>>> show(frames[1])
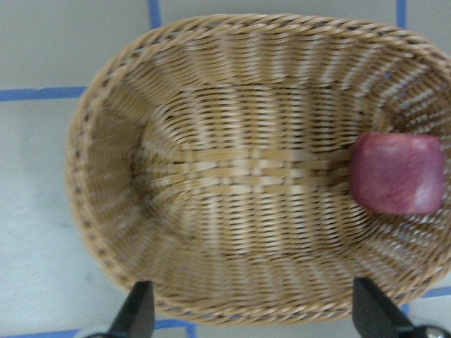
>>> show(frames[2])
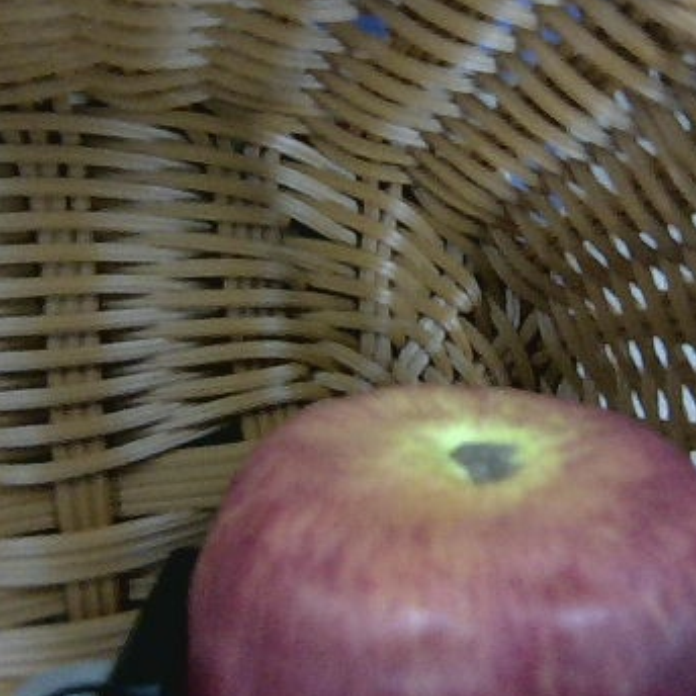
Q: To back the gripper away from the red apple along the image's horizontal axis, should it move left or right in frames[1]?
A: left
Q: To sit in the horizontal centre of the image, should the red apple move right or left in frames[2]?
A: left
